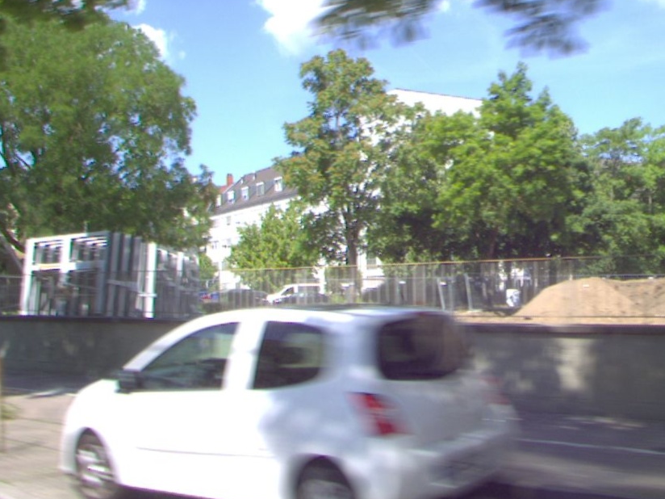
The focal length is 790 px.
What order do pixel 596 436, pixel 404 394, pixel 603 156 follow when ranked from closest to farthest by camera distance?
pixel 404 394 → pixel 596 436 → pixel 603 156

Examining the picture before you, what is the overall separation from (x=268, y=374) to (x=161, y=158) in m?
34.1

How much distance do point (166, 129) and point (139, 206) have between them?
4545 millimetres

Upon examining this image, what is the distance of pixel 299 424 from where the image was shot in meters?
4.86

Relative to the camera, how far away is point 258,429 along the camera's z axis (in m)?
5.05

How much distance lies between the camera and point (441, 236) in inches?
1983

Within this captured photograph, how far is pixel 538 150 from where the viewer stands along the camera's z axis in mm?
36495

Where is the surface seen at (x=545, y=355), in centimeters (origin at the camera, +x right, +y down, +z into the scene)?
(243, 116, 873)

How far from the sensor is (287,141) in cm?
4432

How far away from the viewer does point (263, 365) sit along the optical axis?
5.10 metres

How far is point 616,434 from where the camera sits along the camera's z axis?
289 inches

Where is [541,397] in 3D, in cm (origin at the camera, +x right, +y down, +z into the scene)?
(238, 162, 874)

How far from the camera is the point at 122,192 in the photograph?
41393 millimetres

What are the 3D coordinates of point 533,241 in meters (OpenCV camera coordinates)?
(13.44, -0.56, 51.62)

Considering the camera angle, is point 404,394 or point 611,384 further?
point 611,384

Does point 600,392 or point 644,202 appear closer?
point 600,392

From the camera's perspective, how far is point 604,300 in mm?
34102

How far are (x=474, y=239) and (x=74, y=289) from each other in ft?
130

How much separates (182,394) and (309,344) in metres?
1.19

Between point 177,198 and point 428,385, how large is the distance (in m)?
37.8

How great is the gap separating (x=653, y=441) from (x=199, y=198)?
33.4 metres

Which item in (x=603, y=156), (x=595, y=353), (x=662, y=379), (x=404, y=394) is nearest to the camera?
(x=404, y=394)

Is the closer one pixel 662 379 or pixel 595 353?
pixel 662 379
